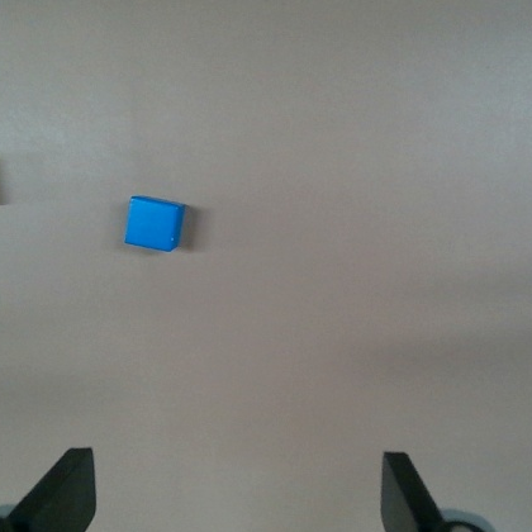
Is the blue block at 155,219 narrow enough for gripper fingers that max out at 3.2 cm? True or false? false
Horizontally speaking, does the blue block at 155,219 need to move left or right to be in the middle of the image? right
